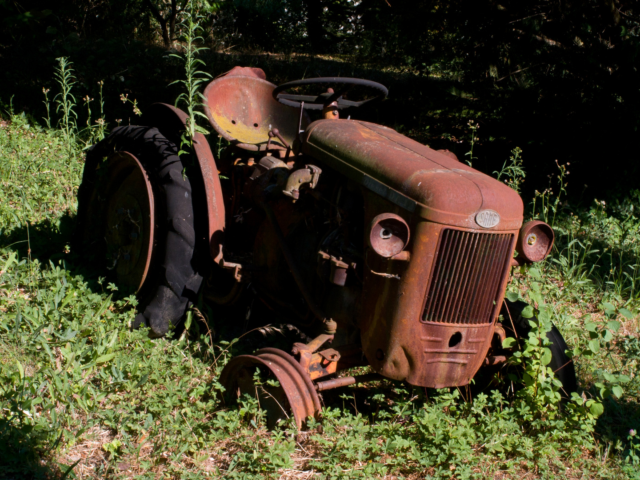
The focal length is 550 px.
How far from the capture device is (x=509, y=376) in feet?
9.57

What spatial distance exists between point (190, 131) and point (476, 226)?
2.01 meters

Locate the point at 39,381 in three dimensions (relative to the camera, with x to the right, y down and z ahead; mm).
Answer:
(-1402, 706, 2758)

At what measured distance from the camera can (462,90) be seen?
24.6ft

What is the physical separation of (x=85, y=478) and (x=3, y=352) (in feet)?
3.53

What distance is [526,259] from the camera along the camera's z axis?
2659 millimetres

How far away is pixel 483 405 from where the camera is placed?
2862mm

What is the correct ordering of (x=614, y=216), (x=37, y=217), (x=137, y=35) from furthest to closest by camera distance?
1. (x=137, y=35)
2. (x=614, y=216)
3. (x=37, y=217)

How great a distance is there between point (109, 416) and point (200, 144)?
172 centimetres

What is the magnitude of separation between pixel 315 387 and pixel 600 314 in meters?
2.83

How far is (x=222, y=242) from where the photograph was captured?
3297 millimetres

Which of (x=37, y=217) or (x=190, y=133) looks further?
(x=37, y=217)

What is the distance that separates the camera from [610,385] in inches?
133

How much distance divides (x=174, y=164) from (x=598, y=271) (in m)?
3.84

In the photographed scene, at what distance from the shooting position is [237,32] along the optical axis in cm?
1481

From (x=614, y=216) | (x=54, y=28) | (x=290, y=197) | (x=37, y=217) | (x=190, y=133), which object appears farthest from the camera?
(x=54, y=28)

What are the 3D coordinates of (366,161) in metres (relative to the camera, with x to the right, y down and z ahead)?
(0.22, -0.37, 2.63)

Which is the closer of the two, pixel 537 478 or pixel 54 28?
pixel 537 478

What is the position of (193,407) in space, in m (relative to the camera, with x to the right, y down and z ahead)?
(-0.64, 0.85, 2.80)

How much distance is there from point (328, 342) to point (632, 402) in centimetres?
193

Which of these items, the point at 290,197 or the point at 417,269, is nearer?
the point at 417,269

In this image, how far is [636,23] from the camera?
616 centimetres

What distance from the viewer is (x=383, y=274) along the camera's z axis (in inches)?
96.2
